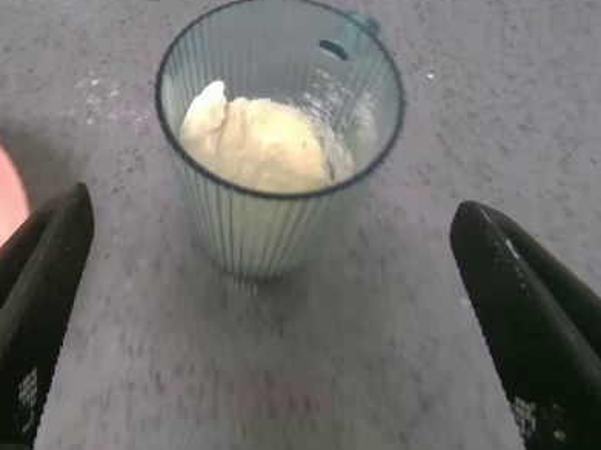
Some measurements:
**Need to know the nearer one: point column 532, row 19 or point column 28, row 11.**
point column 28, row 11

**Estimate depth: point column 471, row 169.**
~11.0in

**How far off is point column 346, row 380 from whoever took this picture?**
~8.8in

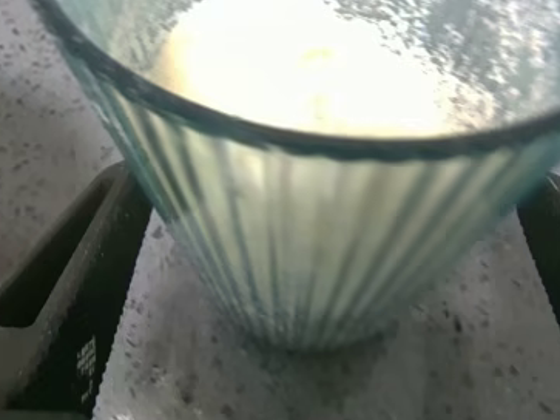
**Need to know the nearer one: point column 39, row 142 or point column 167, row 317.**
point column 167, row 317

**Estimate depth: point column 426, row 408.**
~4.9in

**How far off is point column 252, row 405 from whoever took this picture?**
~5.0in

